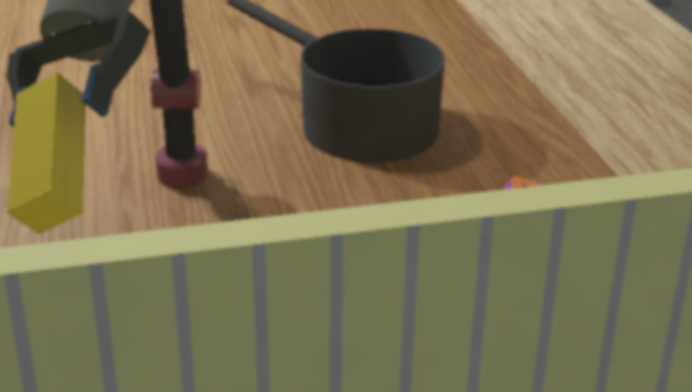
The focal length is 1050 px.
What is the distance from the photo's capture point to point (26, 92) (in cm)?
74.4

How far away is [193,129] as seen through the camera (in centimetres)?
135.0

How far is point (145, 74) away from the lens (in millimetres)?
1663

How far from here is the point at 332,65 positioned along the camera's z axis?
60.72 inches

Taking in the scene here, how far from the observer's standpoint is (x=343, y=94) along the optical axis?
1382 mm

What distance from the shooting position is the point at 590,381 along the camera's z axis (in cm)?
55.3

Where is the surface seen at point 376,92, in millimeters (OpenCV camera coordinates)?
(39, -135, 1371)

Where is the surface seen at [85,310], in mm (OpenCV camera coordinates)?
(-114, 50, 458)

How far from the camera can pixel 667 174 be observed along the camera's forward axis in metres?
0.517

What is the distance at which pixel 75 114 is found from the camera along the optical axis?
0.738m

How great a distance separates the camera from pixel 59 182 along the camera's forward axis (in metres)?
0.686
